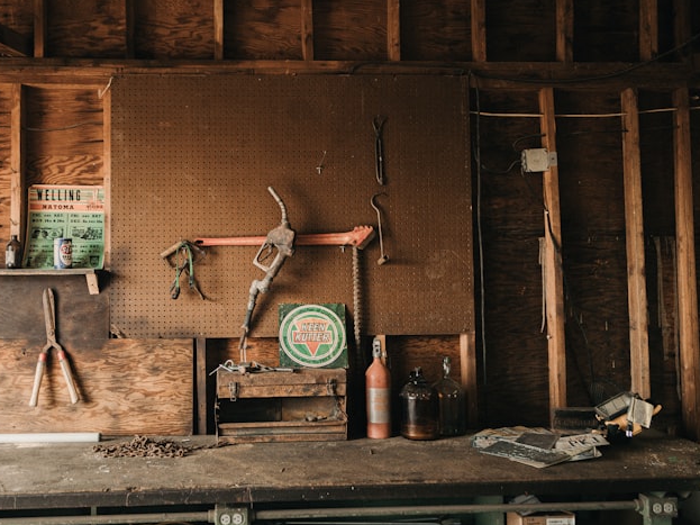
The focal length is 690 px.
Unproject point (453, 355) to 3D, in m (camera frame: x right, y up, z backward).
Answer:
(0.48, -0.43, -3.29)

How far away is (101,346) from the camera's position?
118 inches

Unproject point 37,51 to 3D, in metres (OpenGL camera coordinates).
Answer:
(-1.42, 0.96, -2.97)

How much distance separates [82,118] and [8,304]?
0.91 m

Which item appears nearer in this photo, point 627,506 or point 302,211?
point 627,506

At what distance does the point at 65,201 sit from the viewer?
3043 millimetres

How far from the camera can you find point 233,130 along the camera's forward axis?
3.11 m

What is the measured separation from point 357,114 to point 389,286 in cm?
81

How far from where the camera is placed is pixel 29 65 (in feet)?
9.67

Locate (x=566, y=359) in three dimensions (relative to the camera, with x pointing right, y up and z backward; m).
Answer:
(1.01, -0.45, -3.37)

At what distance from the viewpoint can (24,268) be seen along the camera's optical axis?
292 cm

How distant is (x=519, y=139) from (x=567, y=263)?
2.07 ft

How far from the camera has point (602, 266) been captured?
11.2ft

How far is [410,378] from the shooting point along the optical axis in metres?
3.10

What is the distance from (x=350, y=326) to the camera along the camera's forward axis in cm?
317

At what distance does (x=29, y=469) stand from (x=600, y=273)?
266 centimetres

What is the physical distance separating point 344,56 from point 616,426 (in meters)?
2.01

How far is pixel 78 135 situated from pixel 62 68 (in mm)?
310

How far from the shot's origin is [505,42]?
339 centimetres

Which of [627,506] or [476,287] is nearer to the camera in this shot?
[627,506]

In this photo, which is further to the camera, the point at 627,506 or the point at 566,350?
the point at 566,350
